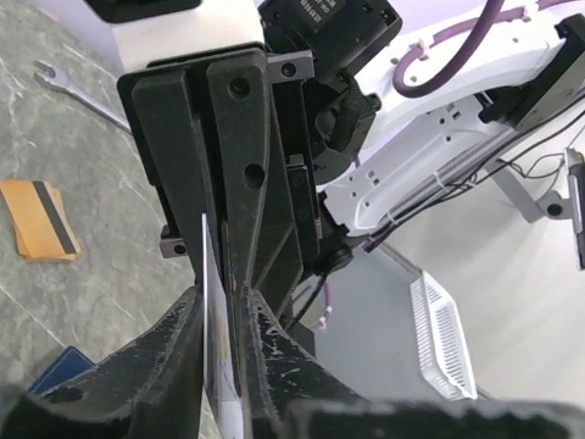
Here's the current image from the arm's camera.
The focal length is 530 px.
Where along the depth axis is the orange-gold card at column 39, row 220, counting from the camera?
Approx. 47.1 cm.
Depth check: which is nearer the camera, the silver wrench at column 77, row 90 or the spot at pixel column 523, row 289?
The silver wrench at column 77, row 90.
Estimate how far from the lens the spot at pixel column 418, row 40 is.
Approx. 39.4 cm.
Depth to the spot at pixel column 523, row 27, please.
Approx. 41.7 cm.
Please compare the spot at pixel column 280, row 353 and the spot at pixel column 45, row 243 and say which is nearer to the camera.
The spot at pixel column 280, row 353.
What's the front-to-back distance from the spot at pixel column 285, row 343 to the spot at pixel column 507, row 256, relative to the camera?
Approx. 131.2 cm.
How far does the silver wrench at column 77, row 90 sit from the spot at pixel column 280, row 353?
Approx. 63.3 cm.
